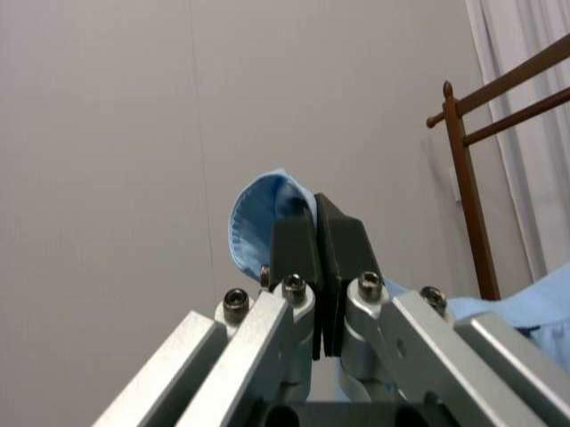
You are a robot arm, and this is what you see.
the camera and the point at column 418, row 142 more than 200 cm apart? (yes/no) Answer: no
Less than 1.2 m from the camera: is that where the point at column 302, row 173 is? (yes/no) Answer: yes
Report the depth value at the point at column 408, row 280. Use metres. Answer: 0.837 m
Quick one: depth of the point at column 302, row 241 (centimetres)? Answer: 10.9 cm
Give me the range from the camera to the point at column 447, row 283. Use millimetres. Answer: 886 mm
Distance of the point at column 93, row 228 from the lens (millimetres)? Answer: 582 mm
